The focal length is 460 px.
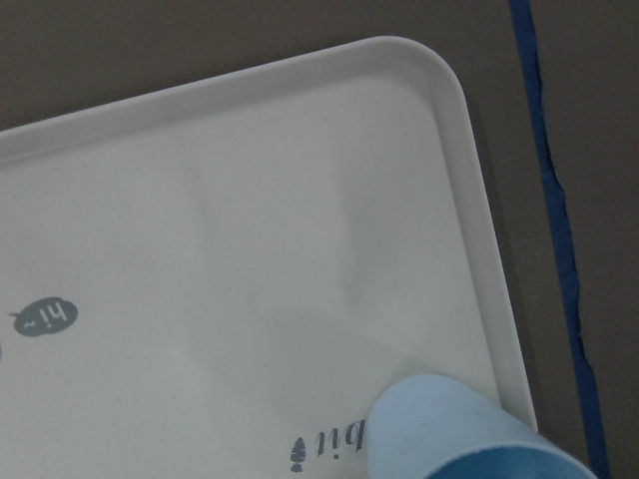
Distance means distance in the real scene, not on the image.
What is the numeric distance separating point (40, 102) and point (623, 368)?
0.995 feet

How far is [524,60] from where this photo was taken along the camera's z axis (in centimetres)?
21.5

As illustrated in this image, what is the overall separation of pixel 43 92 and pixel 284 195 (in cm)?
11.3

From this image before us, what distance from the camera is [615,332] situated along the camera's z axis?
0.231 meters

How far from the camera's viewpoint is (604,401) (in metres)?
0.234

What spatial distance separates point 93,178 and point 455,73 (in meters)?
0.170

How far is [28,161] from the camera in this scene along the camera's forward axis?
0.659ft

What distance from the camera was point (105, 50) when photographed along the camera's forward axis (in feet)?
0.659

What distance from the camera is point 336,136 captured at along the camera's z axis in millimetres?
210

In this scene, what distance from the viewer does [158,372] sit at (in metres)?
0.214

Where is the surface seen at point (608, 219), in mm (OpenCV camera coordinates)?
(140, -11, 225)

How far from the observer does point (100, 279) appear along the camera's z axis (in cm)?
20.8

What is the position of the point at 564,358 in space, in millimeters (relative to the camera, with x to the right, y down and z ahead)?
(121, 58, 230)

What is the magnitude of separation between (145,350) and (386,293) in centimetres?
11.4

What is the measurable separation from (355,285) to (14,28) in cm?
18.7

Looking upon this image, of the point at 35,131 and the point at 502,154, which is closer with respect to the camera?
the point at 35,131

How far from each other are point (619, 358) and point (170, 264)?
0.224m

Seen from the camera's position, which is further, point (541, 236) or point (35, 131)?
point (541, 236)

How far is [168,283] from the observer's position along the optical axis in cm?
21.1

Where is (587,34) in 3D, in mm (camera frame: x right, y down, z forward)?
(125, -97, 216)
